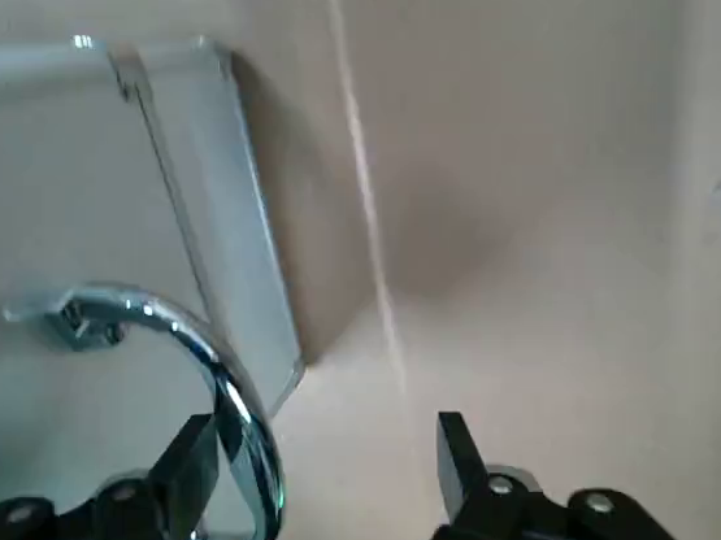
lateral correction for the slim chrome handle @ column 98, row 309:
3 inches to the left
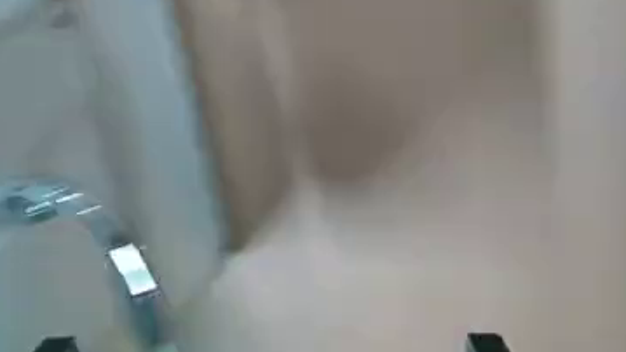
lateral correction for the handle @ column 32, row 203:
5 inches to the left
